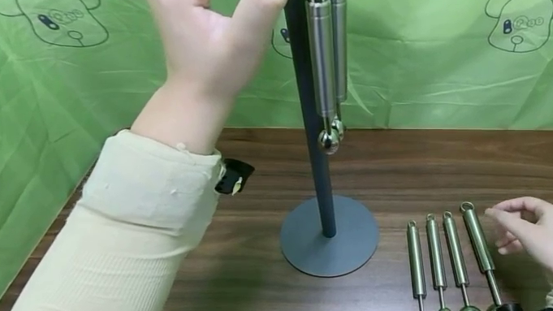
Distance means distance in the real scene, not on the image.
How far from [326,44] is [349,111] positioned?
38.9cm

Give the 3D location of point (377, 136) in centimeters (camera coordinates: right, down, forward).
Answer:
(17.9, -3.9, 66.2)

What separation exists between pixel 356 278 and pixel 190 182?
12.86 inches

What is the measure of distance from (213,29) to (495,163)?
54.1cm

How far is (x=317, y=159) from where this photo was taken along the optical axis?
0.403 m

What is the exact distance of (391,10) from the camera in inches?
18.28

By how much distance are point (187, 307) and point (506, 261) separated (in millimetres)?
429

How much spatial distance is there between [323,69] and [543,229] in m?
0.305

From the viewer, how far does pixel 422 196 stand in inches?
21.72

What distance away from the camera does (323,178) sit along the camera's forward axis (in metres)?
0.423

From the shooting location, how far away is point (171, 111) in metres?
0.249

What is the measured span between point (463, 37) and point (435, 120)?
0.624 feet

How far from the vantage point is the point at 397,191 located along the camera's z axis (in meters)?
0.569

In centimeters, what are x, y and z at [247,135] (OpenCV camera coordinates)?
(-5.0, -4.1, 71.6)

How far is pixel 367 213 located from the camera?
1.810 ft

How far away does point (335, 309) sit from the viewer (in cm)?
46.8

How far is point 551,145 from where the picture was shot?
23.25 inches

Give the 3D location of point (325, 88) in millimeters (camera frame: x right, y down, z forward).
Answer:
(37, -56, 284)
